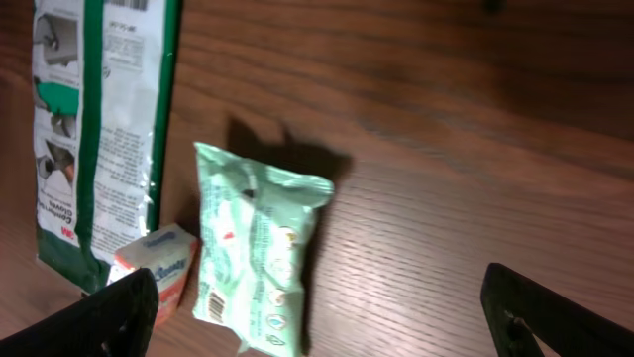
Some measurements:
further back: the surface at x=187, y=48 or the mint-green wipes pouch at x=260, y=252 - the surface at x=187, y=48
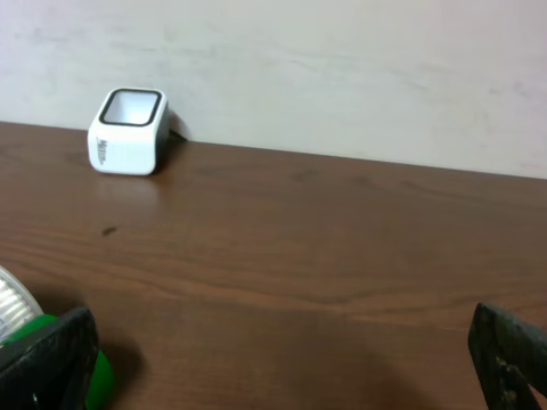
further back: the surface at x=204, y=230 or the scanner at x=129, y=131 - the scanner at x=129, y=131
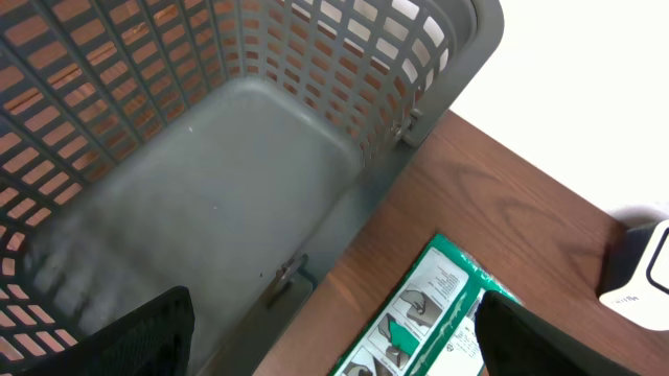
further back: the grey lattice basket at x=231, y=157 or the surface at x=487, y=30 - the grey lattice basket at x=231, y=157
